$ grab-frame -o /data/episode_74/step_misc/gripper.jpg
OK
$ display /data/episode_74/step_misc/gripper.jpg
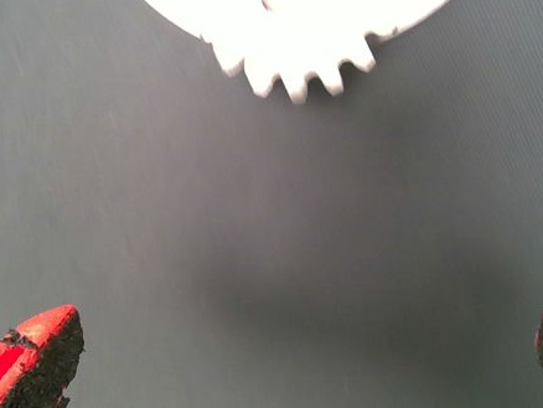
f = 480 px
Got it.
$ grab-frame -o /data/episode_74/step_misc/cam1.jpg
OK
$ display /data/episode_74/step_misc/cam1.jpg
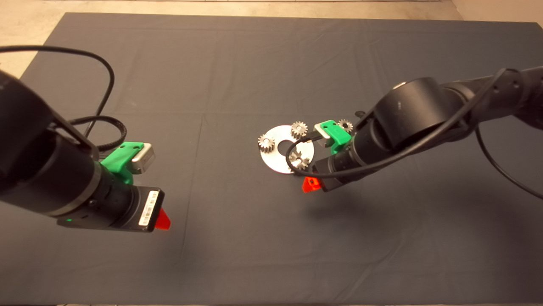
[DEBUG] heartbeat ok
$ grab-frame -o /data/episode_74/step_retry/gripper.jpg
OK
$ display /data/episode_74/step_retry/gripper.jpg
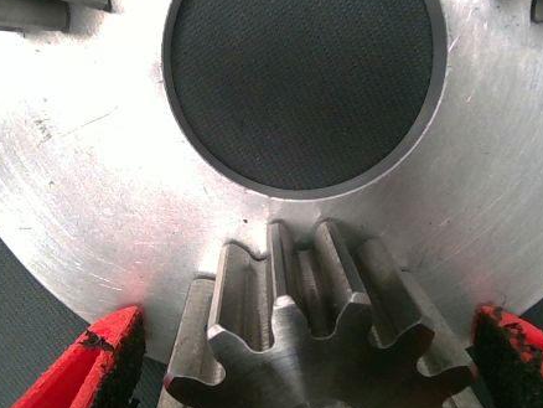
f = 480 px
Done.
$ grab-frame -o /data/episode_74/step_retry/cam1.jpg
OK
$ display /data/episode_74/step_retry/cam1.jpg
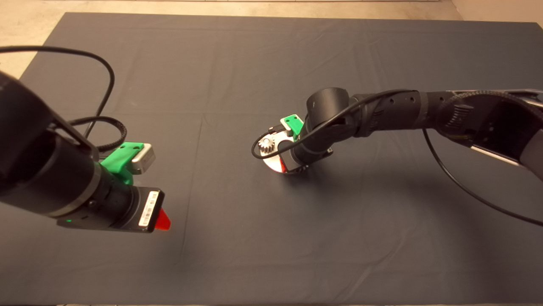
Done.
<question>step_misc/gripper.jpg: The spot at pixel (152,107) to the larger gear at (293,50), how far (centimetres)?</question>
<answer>5.0cm</answer>
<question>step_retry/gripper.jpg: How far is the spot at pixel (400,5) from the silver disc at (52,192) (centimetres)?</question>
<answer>7.4cm</answer>
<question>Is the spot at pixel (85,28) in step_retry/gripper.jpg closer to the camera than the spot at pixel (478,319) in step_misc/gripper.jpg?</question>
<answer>Yes</answer>
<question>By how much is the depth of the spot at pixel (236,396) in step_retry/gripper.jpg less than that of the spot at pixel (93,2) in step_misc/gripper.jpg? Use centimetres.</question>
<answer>7.1cm</answer>
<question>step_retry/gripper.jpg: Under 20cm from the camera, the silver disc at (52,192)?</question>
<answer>Yes</answer>
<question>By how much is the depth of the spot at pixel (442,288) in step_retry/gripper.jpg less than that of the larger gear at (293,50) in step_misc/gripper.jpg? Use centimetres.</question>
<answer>4.1cm</answer>
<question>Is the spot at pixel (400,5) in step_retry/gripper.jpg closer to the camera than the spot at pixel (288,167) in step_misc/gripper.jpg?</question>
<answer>Yes</answer>
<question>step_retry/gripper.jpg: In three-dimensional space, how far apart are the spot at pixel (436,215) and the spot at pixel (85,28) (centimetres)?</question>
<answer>7.3cm</answer>
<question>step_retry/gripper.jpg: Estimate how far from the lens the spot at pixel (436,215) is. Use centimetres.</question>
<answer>9.3cm</answer>
